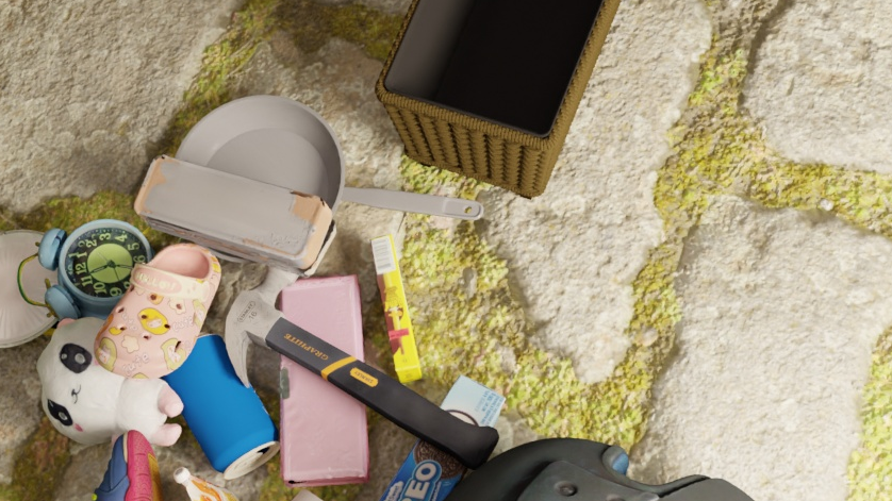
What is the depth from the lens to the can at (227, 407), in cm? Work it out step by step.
Edge pixels: (195, 342), (268, 461)
True span across the view ≈ 14.8 cm
Span in pixels = √((268 − 195)² + (461 − 342)²) = 140 px
Focal length ≈ 980 px
Distance = focal length × true span ÷ span in pixels = 980 × 14.8 ÷ 140 = 103.6 cm
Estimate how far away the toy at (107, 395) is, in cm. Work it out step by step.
Edge pixels: (57, 326), (176, 442)
True span across the view ≈ 17.7 cm
Span in pixels = √((176 − 57)² + (442 − 326)²) = 166 px
Distance = focal length × true span ÷ span in pixels = 980 × 17.7 ÷ 166 = 104.5 cm
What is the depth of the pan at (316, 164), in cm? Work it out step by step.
Edge pixels: (195, 123), (482, 215)
True span across the view ≈ 33.5 cm
Span in pixels = √((482 − 195)² + (215 − 123)²) = 301 px
Distance = focal length × true span ÷ span in pixels = 980 × 33.5 ÷ 301 = 109.1 cm
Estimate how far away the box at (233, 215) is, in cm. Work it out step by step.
Edge pixels: (139, 191), (326, 241)
True span across the view ≈ 20.5 cm
Span in pixels = √((326 − 139)² + (241 − 191)²) = 194 px
Distance = focal length × true span ÷ span in pixels = 980 × 20.5 ÷ 194 = 103.6 cm
